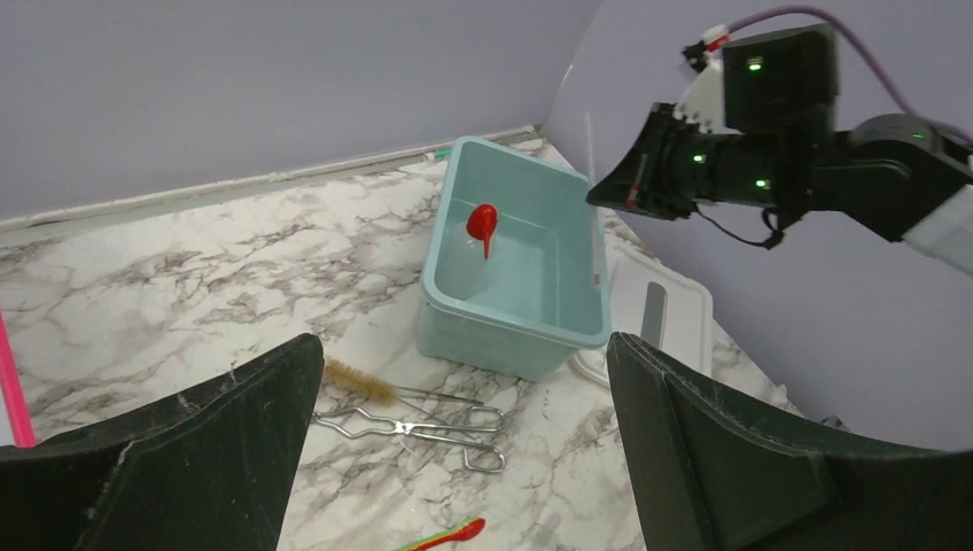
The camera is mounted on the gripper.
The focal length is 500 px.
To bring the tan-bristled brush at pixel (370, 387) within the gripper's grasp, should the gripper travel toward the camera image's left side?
yes

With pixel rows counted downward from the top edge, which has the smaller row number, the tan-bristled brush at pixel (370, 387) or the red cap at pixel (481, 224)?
the red cap

